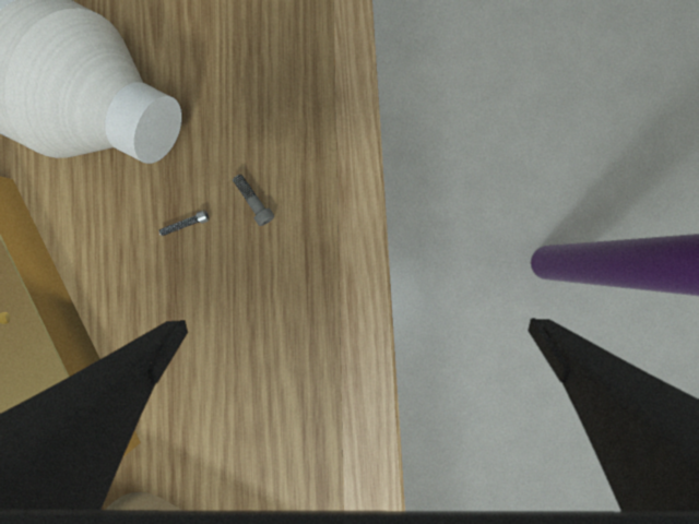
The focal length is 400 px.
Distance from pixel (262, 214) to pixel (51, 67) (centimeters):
9.5
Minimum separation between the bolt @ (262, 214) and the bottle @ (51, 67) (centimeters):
3.0
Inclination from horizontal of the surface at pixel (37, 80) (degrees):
37
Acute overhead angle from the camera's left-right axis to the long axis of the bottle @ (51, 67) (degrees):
27
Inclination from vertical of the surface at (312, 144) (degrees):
90
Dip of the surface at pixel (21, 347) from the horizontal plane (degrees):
0
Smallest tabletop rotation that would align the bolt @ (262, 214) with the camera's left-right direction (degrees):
55
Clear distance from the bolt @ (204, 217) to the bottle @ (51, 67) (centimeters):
2.9
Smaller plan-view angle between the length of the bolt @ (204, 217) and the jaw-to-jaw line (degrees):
20
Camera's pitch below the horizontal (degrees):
88
